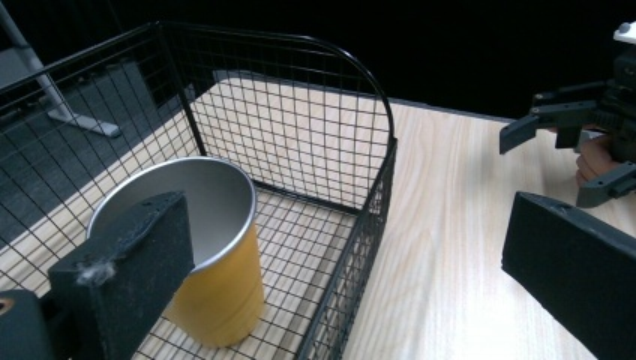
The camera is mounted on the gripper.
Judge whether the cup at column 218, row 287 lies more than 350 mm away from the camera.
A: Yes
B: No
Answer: B
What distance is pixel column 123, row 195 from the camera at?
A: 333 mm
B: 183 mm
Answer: B
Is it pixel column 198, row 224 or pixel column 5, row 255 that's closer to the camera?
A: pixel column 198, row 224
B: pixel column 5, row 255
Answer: A
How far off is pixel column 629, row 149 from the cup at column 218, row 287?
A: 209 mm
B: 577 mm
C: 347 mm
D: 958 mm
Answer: C
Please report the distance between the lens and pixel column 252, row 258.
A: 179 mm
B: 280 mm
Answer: A
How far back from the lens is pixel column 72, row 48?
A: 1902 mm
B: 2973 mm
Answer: A
